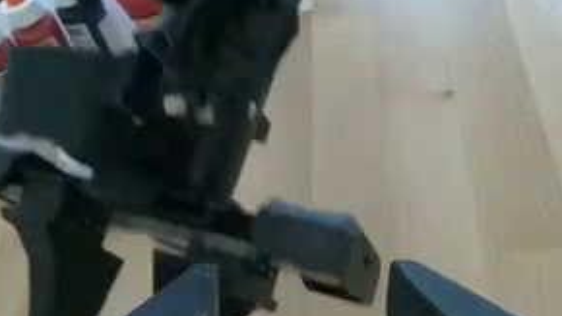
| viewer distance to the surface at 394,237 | 36.0 centimeters |
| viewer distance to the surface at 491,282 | 33.1 centimeters |
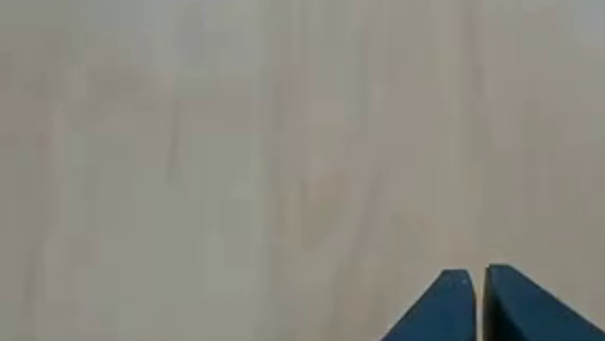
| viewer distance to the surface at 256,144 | 14.7 centimeters |
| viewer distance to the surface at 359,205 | 13.9 centimeters |
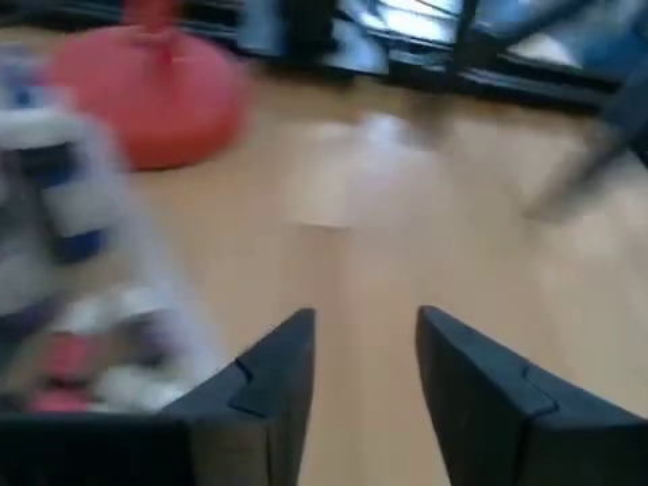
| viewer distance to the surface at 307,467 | 20.7 centimeters |
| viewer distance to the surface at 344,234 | 30.0 centimeters |
